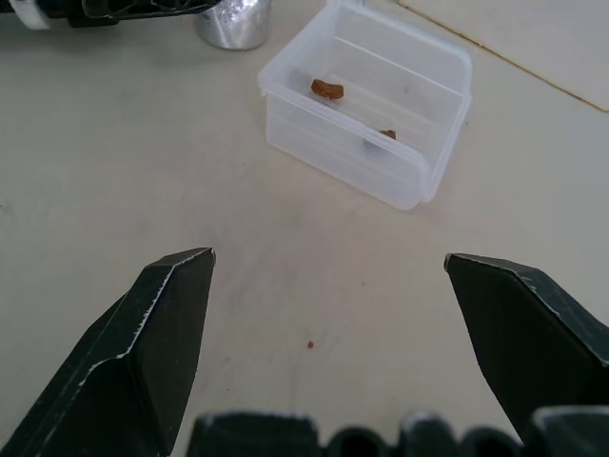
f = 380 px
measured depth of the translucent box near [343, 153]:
22 centimetres.
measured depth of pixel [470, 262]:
9 centimetres.
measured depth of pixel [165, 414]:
7 centimetres.
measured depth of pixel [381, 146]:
20 centimetres.
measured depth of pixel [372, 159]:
22 centimetres.
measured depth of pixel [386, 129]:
26 centimetres.
